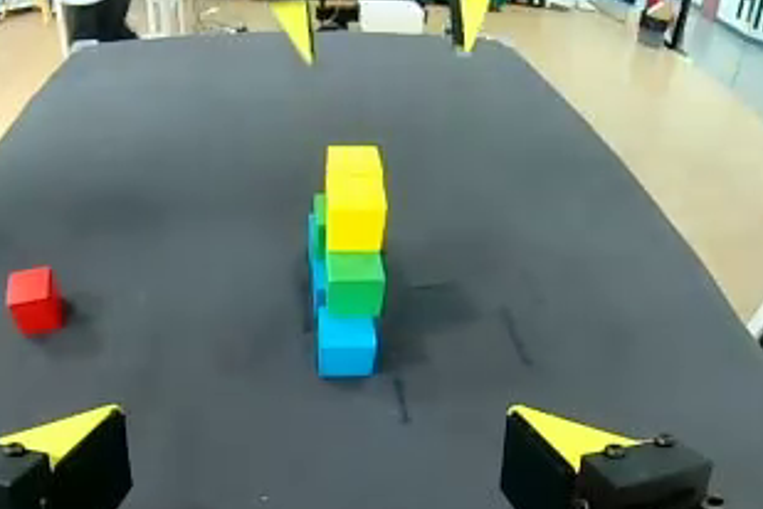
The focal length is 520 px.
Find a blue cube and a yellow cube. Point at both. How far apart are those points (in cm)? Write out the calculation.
Blue cube: pixel (349, 337), depth: about 27.8 cm
Yellow cube: pixel (354, 198), depth: about 27.4 cm
Gap across the image: about 7.4 cm
Depth gap = 27.8 - 27.4 = 0.4 cm
Total distance = sqrt(gap across the image^2 + depth gap^2) = sqrt(7.4^2 + 0.4^2) = 7.4 cm
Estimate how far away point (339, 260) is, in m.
0.280
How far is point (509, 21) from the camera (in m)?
3.411
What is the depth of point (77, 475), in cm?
8.0
